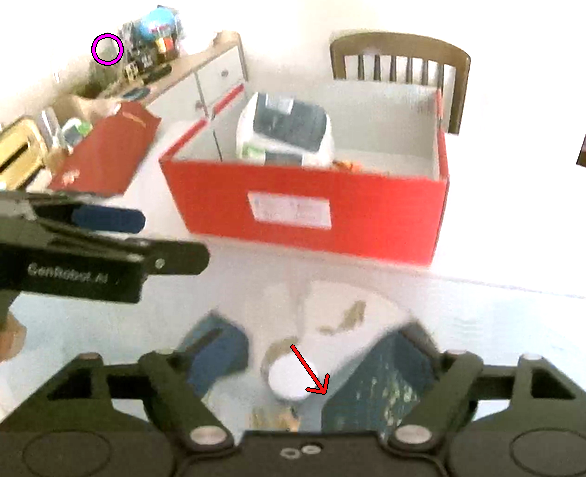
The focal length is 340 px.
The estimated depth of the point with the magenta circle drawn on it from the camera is 862 millimeters.
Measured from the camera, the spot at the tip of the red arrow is 257 millimeters away.
